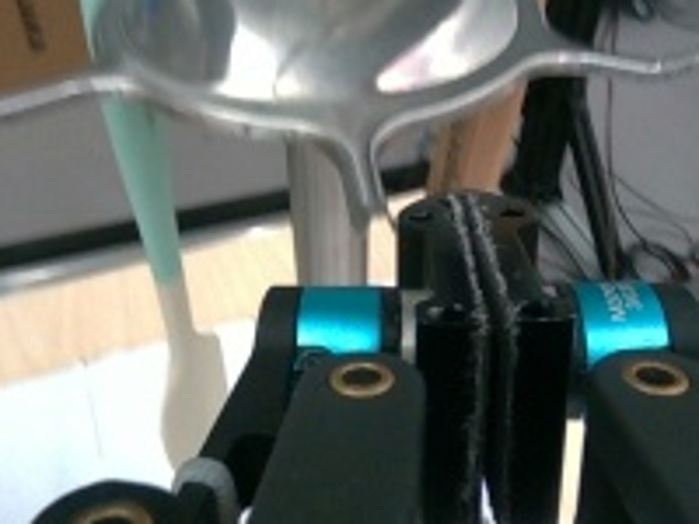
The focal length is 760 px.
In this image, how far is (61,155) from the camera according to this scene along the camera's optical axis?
171.7 centimetres

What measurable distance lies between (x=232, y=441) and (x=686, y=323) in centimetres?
5.3

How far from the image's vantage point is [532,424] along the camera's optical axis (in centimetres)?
8.5

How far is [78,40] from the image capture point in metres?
1.84

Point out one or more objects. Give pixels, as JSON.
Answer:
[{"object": "green spatula", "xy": [148, 193]}]

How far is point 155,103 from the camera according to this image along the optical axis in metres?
0.12

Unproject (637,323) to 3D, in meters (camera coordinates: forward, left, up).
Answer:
(0.087, -0.034, -0.007)

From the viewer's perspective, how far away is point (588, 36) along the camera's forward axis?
53.79 inches

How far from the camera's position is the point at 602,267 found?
1.43 meters

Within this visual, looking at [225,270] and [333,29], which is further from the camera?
[225,270]

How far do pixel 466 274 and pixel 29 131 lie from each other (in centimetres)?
187.1

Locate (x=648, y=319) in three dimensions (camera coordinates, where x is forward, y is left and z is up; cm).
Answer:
(8.8, -3.5, -0.7)

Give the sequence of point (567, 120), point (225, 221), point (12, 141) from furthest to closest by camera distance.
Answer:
point (12, 141) → point (225, 221) → point (567, 120)

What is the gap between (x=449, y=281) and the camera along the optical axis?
0.09 meters

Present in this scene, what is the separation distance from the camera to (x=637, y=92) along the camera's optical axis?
1.93m

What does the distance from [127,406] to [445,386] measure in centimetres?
48.8

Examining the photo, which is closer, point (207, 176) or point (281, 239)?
point (281, 239)
